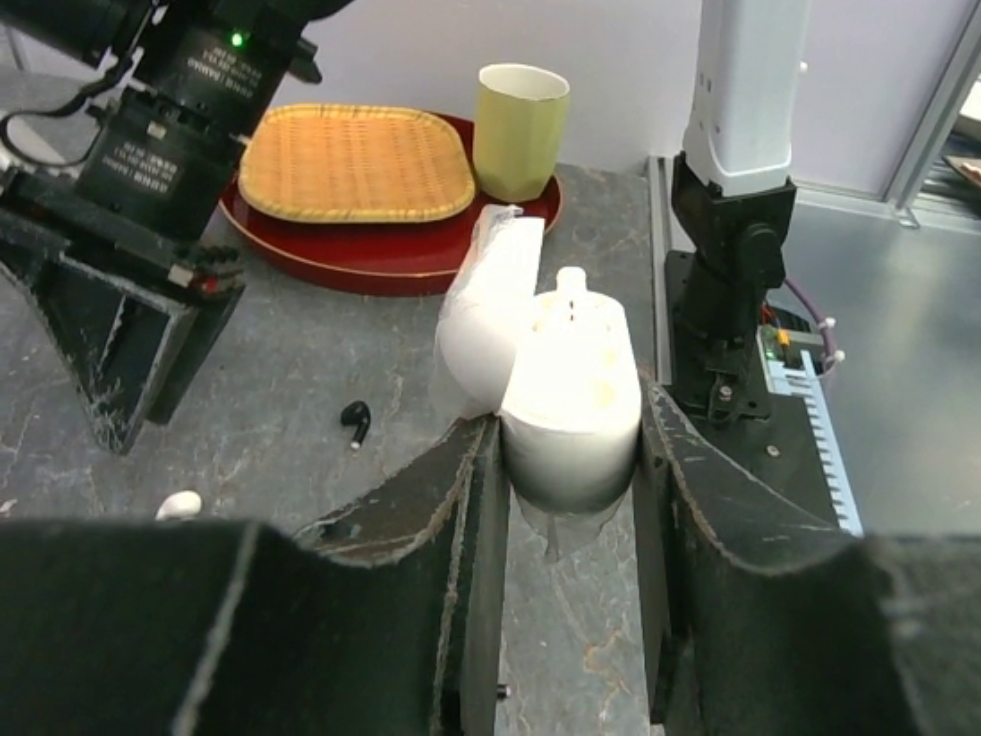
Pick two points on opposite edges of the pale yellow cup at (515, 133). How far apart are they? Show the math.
True size ≈ 7.9 cm
Edge pixels: (474, 130), (560, 137)
Apparent size = √((560 − 474)² + (137 − 130)²) = 86 px
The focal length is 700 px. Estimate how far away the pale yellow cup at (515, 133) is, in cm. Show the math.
Depth = focal length × true size / apparent size = 700 × 7.9 / 86 = 64.3 cm
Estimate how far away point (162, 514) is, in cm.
36.7
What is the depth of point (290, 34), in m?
0.316
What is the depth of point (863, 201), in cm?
81.3
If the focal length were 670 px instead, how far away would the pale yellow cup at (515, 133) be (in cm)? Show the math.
Depth = focal length × true size / apparent size = 670 × 7.9 / 86 = 61.5 cm
